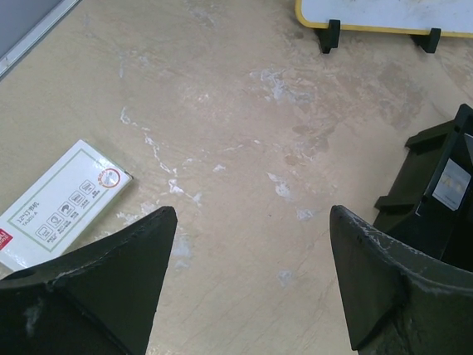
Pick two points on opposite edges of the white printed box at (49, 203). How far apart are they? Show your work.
True span ≈ 5.5 cm
Edge pixels: (32, 186), (79, 233)
Span in the image = √((79 − 32)² + (233 − 186)²) = 66 px
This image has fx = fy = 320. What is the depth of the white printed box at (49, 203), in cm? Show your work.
Depth = focal length × true span / span in the image = 320 × 5.5 / 66 = 26.7 cm
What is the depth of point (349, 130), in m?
0.39
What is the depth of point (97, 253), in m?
0.09
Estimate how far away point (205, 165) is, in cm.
33.8
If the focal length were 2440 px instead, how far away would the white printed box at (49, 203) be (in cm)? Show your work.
Depth = focal length × true span / span in the image = 2440 × 5.5 / 66 = 203.3 cm
